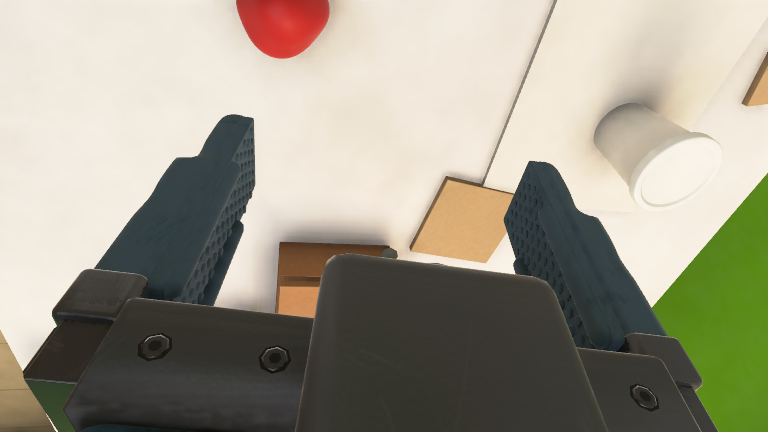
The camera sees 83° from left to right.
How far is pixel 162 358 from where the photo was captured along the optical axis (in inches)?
2.52

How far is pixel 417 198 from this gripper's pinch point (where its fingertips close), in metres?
0.295

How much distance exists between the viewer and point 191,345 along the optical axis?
2.61 inches

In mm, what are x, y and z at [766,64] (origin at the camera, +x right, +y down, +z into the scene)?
(359, -142, 408)

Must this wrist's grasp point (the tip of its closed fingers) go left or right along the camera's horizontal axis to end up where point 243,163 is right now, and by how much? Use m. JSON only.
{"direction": "left", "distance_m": 0.046}

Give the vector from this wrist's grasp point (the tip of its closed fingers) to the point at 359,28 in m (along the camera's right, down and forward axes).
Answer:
(-0.021, -0.129, 0.178)

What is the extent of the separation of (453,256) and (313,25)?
1.005 ft

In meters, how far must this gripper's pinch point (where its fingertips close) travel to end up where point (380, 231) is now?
0.316

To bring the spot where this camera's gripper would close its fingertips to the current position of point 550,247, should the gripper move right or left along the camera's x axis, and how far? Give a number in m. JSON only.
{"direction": "right", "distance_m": 0.047}

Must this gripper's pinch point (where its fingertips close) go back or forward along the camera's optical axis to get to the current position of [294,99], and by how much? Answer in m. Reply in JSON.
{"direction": "forward", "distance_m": 0.206}

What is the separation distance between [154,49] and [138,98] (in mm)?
44

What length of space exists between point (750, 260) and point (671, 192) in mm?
872

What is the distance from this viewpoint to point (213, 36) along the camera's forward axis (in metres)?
0.323

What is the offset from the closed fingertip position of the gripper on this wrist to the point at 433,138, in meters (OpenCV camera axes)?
(0.045, -0.057, 0.251)

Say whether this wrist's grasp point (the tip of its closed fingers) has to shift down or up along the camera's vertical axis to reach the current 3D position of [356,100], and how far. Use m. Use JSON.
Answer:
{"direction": "up", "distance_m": 0.083}

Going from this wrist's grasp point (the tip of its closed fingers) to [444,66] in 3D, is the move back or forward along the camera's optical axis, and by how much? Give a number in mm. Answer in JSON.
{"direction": "forward", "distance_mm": 208}

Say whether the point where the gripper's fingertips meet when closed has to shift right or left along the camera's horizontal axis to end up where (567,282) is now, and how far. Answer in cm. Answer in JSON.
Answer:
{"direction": "right", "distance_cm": 4.5}

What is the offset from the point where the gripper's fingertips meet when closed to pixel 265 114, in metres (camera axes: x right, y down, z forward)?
(-0.102, -0.070, 0.210)

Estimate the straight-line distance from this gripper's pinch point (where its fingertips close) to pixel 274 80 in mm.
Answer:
233

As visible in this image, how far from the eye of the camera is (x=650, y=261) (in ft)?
1.908
